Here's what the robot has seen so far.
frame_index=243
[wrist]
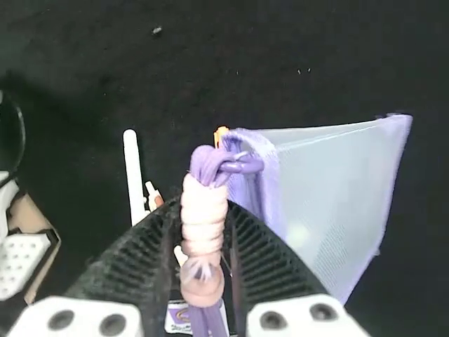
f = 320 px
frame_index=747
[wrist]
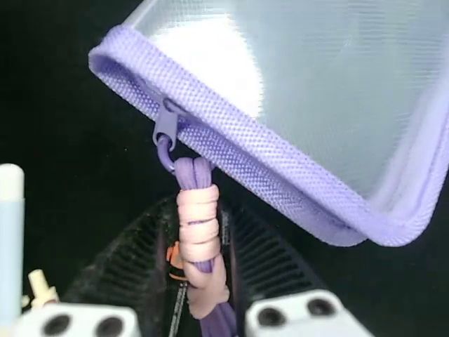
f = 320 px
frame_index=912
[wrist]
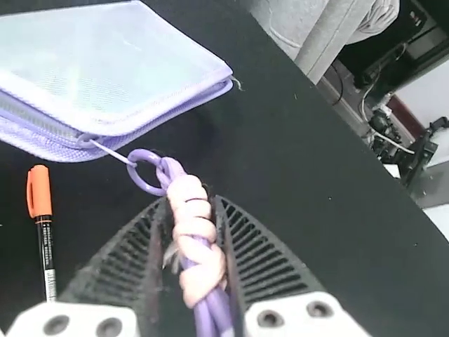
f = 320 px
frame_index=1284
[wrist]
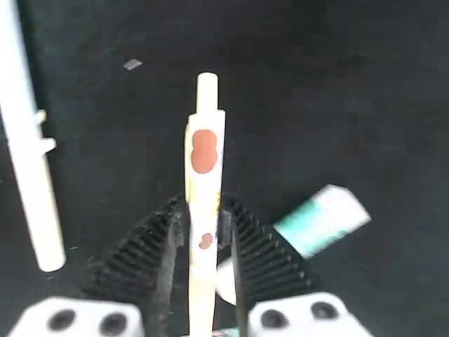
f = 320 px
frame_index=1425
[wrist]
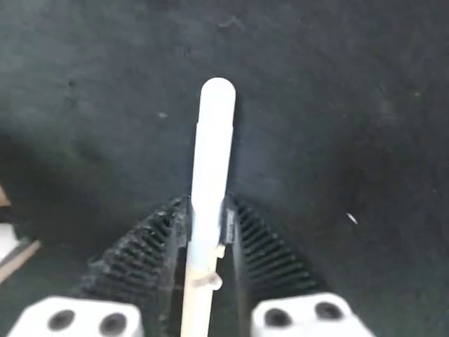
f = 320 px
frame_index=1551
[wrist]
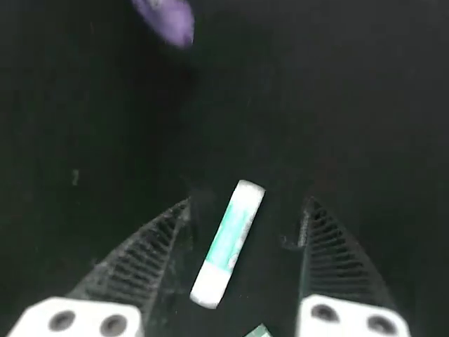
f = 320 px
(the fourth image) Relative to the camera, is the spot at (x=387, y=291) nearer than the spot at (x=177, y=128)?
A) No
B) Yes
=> A)
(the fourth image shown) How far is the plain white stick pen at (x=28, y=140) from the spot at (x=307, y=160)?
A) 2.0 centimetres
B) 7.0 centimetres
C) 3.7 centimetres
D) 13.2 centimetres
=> D)
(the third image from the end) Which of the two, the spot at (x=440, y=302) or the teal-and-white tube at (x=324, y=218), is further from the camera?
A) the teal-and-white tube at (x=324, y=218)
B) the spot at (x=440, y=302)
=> B)
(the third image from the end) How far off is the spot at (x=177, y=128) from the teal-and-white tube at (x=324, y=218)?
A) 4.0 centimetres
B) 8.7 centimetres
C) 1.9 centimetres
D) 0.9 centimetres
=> B)
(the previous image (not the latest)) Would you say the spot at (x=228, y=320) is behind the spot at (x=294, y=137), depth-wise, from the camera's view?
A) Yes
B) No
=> A)
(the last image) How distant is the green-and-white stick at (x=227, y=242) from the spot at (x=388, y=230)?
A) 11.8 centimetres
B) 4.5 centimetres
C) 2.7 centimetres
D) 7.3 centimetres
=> A)
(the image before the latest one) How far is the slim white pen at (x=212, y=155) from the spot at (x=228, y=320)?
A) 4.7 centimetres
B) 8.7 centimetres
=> B)
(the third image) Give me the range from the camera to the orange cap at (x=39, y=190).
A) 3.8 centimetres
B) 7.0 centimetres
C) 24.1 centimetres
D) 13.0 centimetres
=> C)
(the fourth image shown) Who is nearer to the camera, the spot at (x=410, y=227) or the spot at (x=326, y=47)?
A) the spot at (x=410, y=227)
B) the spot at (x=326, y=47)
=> B)
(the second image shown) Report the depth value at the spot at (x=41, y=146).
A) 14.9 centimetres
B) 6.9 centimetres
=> A)
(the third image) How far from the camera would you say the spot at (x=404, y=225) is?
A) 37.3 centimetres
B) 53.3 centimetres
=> A)
